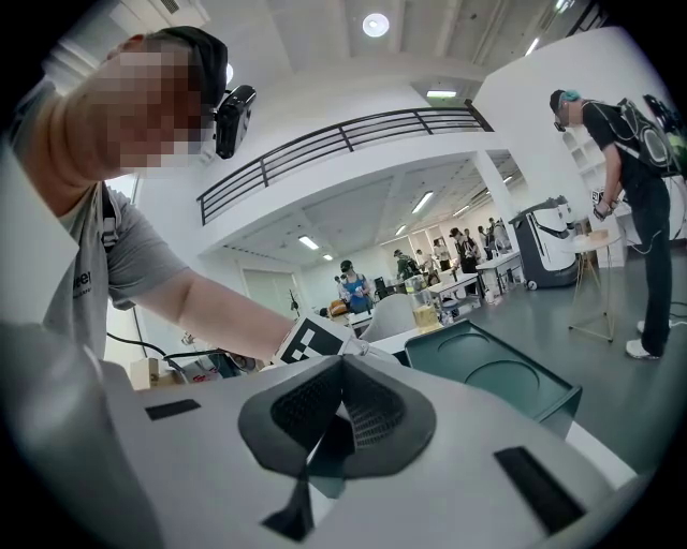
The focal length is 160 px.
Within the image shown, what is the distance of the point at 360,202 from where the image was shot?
135.75 inches

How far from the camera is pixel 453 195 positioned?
14.593ft

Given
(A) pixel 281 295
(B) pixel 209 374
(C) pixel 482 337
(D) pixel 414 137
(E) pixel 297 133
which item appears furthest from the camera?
(A) pixel 281 295

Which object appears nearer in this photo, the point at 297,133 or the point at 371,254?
the point at 297,133

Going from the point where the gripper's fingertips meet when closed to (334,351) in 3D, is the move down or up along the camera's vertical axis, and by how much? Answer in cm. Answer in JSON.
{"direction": "down", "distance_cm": 2.6}

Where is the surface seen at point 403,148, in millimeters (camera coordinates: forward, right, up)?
(2078, 923, 2016)

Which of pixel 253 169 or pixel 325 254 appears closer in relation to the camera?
pixel 253 169

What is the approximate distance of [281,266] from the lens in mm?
5960

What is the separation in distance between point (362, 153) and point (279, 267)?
477.9 cm

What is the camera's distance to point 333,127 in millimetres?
2330

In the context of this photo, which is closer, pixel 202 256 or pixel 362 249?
pixel 202 256

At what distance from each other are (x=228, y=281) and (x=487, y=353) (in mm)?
3996

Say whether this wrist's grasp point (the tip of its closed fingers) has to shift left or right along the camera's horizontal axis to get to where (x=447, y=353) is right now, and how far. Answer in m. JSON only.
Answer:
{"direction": "right", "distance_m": 0.171}

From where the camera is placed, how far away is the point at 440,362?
0.682 feet

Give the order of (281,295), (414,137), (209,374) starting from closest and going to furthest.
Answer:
(209,374) → (414,137) → (281,295)

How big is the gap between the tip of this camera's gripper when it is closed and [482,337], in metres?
0.25

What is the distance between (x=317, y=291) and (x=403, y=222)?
411.8 cm

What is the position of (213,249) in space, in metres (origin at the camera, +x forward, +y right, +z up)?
(2.535, -2.456, 0.511)

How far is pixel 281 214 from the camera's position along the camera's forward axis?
2.49 metres

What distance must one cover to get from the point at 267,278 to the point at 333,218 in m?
2.76

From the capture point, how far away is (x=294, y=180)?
2241mm

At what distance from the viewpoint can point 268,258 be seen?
5182 millimetres

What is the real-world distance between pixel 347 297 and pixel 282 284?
380.9 centimetres

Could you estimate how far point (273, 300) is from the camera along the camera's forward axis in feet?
15.38

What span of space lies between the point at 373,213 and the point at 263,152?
3.04 metres

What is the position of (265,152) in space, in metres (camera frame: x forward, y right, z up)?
(2.552, -1.546, 2.441)

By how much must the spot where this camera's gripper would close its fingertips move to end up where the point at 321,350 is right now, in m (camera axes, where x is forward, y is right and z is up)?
(0.051, -0.016, -0.023)
